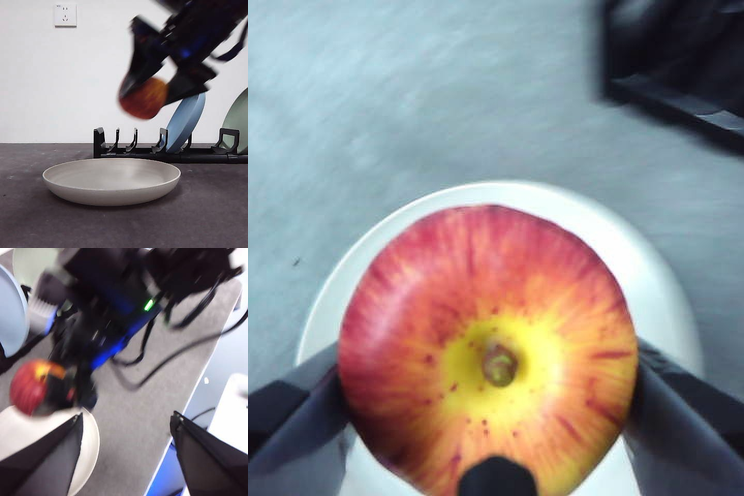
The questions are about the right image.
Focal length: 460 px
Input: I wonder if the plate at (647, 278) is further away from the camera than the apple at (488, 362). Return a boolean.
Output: true
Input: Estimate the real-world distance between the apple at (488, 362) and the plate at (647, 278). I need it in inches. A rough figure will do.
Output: Straight line: 6 in.
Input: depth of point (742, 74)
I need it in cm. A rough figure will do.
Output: Close to 29 cm.
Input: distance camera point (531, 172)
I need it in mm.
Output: Around 311 mm.
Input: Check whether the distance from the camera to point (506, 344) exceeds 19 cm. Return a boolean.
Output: false
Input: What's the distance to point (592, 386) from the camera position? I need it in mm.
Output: Roughly 103 mm.
